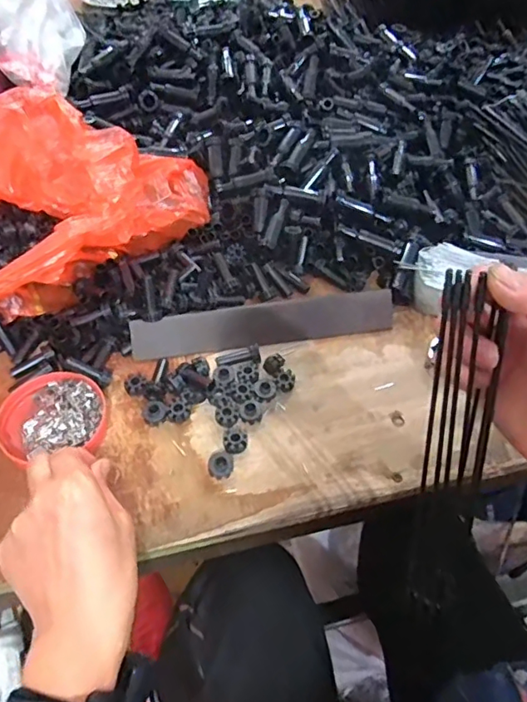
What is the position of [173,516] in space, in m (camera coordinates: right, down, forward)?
(-0.065, 0.119, 0.385)

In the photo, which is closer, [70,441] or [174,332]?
[70,441]

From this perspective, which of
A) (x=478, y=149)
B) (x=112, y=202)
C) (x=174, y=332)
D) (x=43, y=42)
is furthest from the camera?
(x=478, y=149)

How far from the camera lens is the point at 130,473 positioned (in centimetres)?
40.2

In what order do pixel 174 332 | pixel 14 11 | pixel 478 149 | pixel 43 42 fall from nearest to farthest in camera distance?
pixel 174 332
pixel 14 11
pixel 43 42
pixel 478 149

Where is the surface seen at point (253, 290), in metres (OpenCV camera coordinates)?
(-0.009, -0.060, 0.508)

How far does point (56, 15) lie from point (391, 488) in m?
0.686

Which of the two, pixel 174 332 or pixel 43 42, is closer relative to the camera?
pixel 174 332

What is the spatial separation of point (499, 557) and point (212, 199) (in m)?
0.790

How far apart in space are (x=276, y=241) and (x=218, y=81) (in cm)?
28.5

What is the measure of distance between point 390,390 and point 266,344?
0.389 feet

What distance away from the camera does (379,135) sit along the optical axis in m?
0.604

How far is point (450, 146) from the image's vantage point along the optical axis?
0.630m

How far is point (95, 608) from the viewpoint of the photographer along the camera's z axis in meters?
0.304

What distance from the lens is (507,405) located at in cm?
30.7

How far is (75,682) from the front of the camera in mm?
281

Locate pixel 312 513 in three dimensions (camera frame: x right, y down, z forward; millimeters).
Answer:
(36, 120, 393)

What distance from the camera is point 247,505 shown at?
392 millimetres

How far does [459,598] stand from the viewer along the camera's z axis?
0.461 m

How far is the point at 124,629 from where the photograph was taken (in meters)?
0.308

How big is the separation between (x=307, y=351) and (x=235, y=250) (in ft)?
0.413

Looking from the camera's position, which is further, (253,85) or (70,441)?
(253,85)

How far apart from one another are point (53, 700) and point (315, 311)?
13.02 inches
